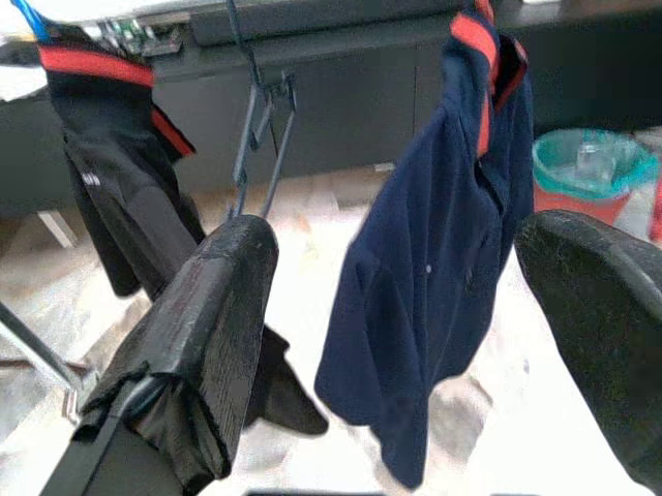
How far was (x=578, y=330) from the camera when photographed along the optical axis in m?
0.080

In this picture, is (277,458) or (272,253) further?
(277,458)

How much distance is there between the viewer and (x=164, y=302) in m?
0.066

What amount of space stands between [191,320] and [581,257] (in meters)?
0.070

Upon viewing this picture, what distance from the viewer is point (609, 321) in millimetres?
71

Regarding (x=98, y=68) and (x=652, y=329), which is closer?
(x=652, y=329)

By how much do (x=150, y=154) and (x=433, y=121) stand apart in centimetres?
25.7

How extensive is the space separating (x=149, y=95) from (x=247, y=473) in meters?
0.743

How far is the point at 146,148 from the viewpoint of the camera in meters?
0.377

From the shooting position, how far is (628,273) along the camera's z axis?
0.067 m

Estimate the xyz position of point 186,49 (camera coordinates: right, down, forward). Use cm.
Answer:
(-37.9, -51.1, 107.4)

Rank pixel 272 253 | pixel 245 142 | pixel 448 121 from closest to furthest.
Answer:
pixel 272 253
pixel 448 121
pixel 245 142

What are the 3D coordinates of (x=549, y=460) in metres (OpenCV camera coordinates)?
(0.418, 0.414, 0.782)

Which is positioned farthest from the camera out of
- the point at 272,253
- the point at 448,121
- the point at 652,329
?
the point at 448,121

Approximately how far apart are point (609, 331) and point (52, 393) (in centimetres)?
123.7

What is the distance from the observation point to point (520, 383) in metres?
0.892

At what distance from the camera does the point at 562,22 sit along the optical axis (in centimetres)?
94.5

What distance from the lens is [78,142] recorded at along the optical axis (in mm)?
364

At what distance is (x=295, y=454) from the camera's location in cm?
83.9

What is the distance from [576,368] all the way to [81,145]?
40.6 centimetres

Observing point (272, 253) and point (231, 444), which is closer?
point (231, 444)

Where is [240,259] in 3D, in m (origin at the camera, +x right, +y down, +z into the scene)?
(-0.016, 0.003, 0.074)

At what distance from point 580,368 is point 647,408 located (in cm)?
1.5
